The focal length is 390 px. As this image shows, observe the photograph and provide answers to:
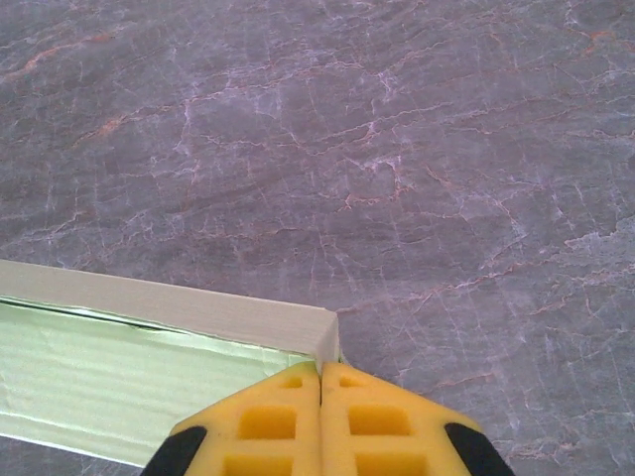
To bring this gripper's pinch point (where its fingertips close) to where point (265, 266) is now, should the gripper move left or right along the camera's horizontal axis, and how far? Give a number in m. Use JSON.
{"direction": "left", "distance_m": 0.034}

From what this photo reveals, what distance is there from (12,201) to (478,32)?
1.187 feet

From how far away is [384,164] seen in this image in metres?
0.253

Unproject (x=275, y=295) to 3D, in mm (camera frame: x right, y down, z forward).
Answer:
(-27, 35, 229)

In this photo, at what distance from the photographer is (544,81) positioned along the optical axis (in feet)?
0.863

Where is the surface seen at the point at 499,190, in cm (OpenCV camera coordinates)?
(10.9, -2.7, 23.7)

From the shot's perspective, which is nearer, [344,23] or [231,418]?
[231,418]

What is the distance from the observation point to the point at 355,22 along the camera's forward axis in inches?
11.92

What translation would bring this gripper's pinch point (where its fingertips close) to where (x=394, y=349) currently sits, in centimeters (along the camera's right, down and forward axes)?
(3.9, 2.7, 11.7)

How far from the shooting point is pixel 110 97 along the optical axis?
0.302 meters

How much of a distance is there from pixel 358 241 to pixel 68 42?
12.24 inches

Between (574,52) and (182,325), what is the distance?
1.025 ft

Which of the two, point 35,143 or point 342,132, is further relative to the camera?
point 35,143

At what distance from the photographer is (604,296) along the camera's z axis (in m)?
0.208

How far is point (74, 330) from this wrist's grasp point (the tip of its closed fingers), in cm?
7.5

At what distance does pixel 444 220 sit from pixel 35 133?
31.0 centimetres

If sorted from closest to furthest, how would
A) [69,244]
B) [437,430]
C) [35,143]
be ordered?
[437,430] < [69,244] < [35,143]

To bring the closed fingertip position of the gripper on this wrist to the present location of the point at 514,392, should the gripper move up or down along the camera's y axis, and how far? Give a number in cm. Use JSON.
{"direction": "down", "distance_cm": 4.5}

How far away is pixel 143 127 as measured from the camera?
0.287m

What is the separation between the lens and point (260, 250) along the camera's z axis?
240mm

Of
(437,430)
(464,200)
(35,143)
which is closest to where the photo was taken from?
(437,430)

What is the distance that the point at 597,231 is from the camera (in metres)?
0.221

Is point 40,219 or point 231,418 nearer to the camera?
point 231,418

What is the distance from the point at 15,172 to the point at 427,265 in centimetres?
30.2

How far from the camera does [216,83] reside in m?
0.295

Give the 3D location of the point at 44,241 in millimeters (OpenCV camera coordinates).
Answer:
(-188, 5, 260)

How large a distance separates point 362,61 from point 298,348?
0.252m
